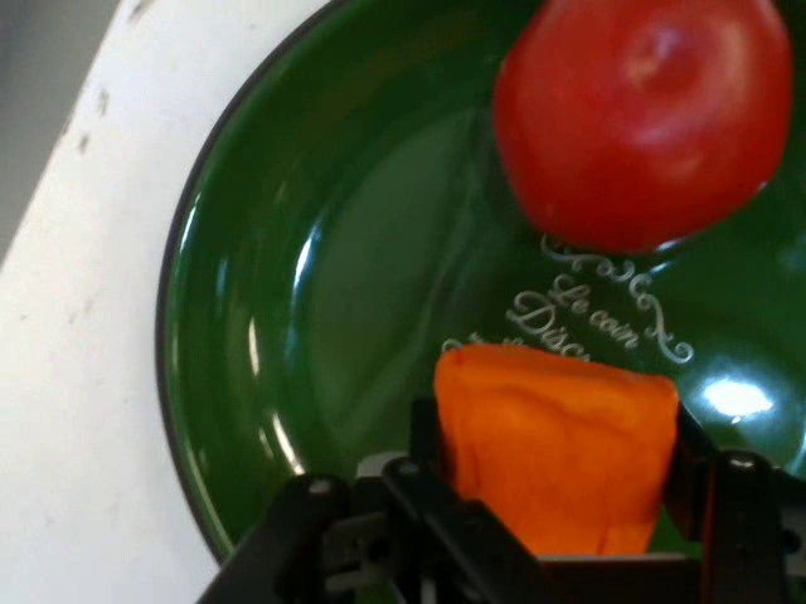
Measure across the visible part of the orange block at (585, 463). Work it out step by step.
Real size ≈ 4.5 cm
Edges: (442, 431), (664, 481)
Size in the image = √((664 − 442)² + (481 − 431)²) = 228 px
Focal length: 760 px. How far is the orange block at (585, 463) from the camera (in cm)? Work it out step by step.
Distance from the camera = focal length × real size / size in the image = 760 × 4.5 / 228 = 15.0 cm
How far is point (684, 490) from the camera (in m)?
0.15
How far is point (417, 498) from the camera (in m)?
0.12
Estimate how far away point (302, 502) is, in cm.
12.8
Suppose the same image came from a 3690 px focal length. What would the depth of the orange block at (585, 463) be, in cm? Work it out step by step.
Distance from the camera = focal length × real size / size in the image = 3690 × 4.5 / 228 = 72.8 cm
